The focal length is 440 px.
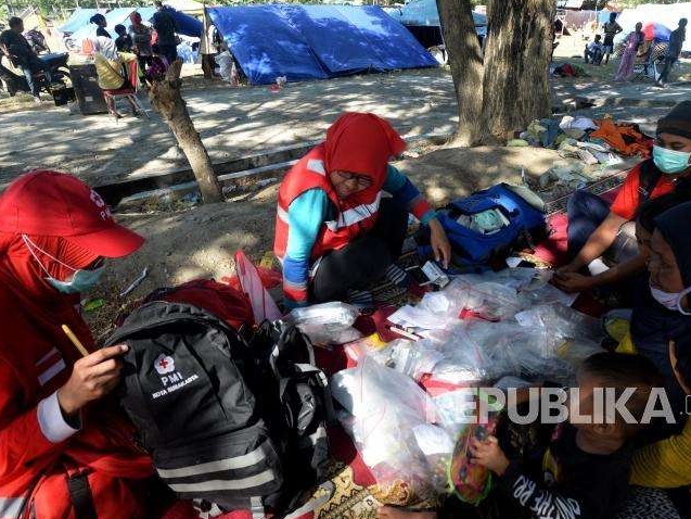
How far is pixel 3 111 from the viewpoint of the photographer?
10058 millimetres

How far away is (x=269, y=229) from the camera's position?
3.75 metres

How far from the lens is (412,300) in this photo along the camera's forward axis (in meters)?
3.03

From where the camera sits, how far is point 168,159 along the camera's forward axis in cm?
639

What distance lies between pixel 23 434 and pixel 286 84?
13.1 meters

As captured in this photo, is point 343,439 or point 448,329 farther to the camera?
point 448,329

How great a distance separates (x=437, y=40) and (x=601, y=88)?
8.29 meters

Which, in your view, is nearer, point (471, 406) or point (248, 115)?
point (471, 406)

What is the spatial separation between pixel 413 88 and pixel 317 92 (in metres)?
2.66

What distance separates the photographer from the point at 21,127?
852cm

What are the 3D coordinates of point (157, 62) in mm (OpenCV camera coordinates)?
(-4880, -5139, 11816)

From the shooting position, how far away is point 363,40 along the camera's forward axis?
15276mm

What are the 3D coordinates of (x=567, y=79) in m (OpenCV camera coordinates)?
(6.97, -5.61, 13.55)

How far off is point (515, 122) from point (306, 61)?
9.79 metres

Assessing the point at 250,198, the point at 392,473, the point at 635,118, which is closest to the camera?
the point at 392,473

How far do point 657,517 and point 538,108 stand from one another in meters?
5.79

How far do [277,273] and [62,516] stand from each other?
2086 millimetres

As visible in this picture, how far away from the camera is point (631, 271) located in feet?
8.07

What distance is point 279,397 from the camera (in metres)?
1.76

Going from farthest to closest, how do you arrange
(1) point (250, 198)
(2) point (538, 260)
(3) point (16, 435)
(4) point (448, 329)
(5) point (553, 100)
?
1. (5) point (553, 100)
2. (1) point (250, 198)
3. (2) point (538, 260)
4. (4) point (448, 329)
5. (3) point (16, 435)

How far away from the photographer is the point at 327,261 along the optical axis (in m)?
2.68

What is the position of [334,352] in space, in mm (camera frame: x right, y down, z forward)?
(-59, 536, 2554)

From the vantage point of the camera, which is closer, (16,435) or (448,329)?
(16,435)
